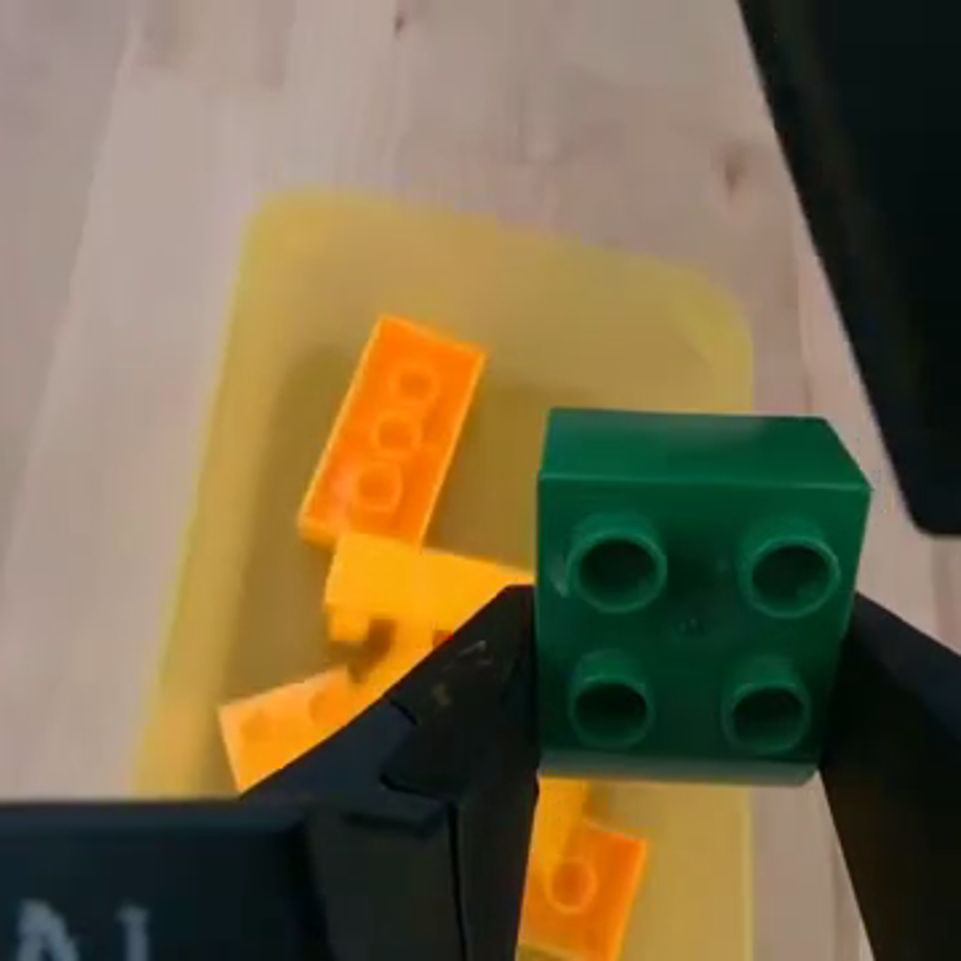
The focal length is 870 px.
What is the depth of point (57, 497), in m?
0.222
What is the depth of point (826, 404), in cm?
30.3
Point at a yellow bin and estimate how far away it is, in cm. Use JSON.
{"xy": [609, 332], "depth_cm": 24.4}
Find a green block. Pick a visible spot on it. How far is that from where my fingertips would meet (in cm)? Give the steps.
Where the fingertips would meet: at (668, 640), depth ~ 11.0 cm
Green block: at (703, 505), depth ~ 8.2 cm
Forward = object depth - fingertip depth = 8.2 - 11.0 = -2.8 cm
Right of the fingertips ~ 0.1 cm
Down from the fingertips ~ -1.8 cm
Straight-line distance = sqrt(forward**2 + right**2 + down**2) = sqrt((-2.8)**2 + 0.1**2 + (-1.8)**2) = 3.3 cm
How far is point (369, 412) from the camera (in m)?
0.231
